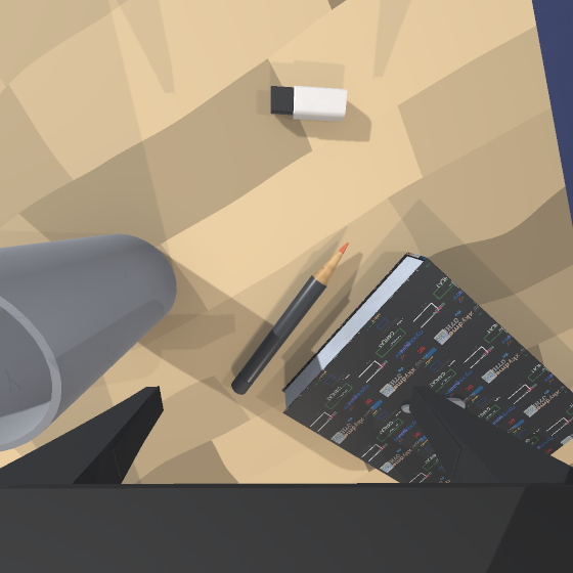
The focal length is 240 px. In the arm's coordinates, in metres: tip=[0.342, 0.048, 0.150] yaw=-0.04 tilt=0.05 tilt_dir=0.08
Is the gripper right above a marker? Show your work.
Marker: at (285, 324)
Spot straight below the gripper: (279, 310)
Gap right in the image ≈ 0.004 m
Gap up in the image ≈ -0.006 m
Image right, in the arm's axes = (cos(yaw), sin(yaw)) = (cos(-0.04), sin(-0.04)) = (0.999, -0.040)
Image up, in the arm's axes = (-sin(yaw), cos(yaw)) = (0.040, 0.999)
Move = gap right × image right + gap up × image up = 0.004 × (0.999, -0.040) + (-0.006) × (0.040, 0.999) = (0.004, -0.006) m
Goal = tip + move = (0.342, 0.048) + (0.004, -0.006) = (0.346, 0.042) m
Distance to move = √(0.004² + (-0.006)²) = 0.007 m
Lined up (within 0.02 m)? 0.007 < 0.02, so yes
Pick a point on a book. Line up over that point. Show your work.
Book: at (434, 353)
Spot straight below the gripper: (279, 310)
Gap right in the image ≈ 0.116 m
Gap up in the image ≈ -0.027 m
Image right, in the arm's axes = (cos(yaw), sin(yaw)) = (cos(-0.04), sin(-0.04)) = (0.999, -0.040)
Image up, in the arm's axes = (-sin(yaw), cos(yaw)) = (0.040, 0.999)
Move = gap right × image right + gap up × image up = 0.116 × (0.999, -0.040) + (-0.027) × (0.040, 0.999) = (0.115, -0.032) m
Goal = tip + move = (0.342, 0.048) + (0.115, -0.032) = (0.457, 0.016) m
Distance to move = √(0.115² + (-0.032)²) = 0.119 m
Lined up already (within 0.02 m)? 0.119 ≥ 0.02, so no
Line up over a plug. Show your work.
Plug: at (309, 102)
Spot straight below the gripper: (279, 310)
Gap right in the image ≈ 0.019 m
Gap up in the image ≈ 0.138 m
Image right, in the arm's axes = (cos(yaw), sin(yaw)) = (cos(-0.04), sin(-0.04)) = (0.999, -0.040)
Image up, in the arm's axes = (-sin(yaw), cos(yaw)) = (0.040, 0.999)
Move = gap right × image right + gap up × image up = 0.019 × (0.999, -0.040) + 0.138 × (0.040, 0.999) = (0.025, 0.137) m
Goal = tip + move = (0.342, 0.048) + (0.025, 0.137) = (0.367, 0.185) m
Distance to move = √(0.025² + 0.137²) = 0.139 m
Lined up already (within 0.02 m)? 0.139 ≥ 0.02, so no
